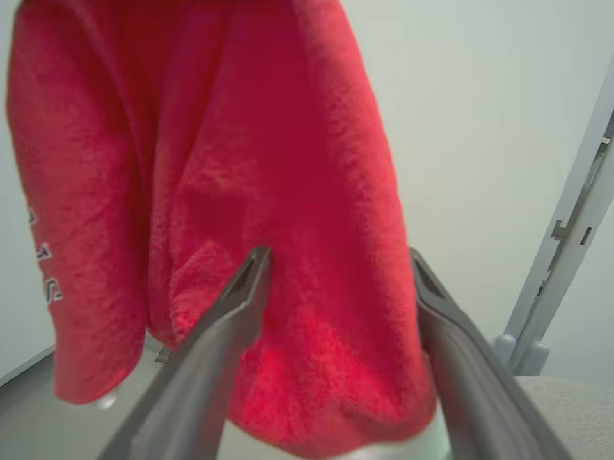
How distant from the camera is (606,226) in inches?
20.94

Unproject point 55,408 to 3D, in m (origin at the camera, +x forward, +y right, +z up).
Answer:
(0.640, -0.511, -0.363)

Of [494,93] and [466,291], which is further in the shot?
[466,291]

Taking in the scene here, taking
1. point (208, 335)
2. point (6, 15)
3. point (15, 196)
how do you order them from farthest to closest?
point (15, 196)
point (6, 15)
point (208, 335)

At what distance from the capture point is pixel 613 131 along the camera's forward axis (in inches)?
19.42

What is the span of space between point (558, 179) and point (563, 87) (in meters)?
0.157

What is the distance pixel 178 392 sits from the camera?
0.207 ft

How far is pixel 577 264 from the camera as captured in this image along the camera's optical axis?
56.6 centimetres

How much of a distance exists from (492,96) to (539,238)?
0.927ft

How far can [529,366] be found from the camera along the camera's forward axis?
0.638 m

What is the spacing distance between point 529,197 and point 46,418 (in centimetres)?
102.7

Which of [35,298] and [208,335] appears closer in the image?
[208,335]

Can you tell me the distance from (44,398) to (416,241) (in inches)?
33.29

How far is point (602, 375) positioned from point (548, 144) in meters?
0.502

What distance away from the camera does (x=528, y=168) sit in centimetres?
54.7

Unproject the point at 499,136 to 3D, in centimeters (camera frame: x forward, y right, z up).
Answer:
(54.7, 34.8, 17.0)

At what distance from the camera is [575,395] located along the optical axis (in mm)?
362

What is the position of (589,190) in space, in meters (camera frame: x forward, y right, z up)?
(0.530, 0.510, 0.071)

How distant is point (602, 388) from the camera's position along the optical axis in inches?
14.81

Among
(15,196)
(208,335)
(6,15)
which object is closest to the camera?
(208,335)

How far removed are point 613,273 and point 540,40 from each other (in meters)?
0.446

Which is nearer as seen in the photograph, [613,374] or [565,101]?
[565,101]

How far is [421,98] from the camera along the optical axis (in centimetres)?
56.8
